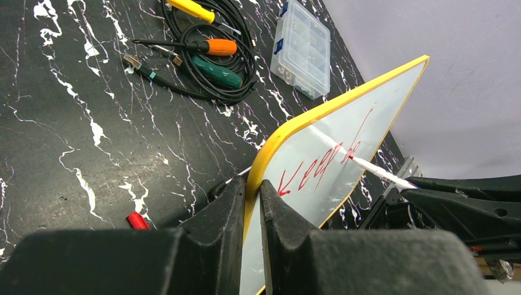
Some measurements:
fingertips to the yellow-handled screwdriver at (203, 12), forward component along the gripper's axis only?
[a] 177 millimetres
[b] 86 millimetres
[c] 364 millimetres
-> c
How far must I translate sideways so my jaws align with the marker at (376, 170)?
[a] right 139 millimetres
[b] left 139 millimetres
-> a
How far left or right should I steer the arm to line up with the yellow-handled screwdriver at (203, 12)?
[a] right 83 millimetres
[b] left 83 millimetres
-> b
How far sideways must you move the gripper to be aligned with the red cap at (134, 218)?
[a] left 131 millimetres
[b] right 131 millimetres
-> a
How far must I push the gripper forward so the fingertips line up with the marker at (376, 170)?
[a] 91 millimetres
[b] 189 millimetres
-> a
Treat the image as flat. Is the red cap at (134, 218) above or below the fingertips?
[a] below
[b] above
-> a
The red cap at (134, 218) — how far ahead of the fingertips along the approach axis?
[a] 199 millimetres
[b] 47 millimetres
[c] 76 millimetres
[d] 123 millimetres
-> b
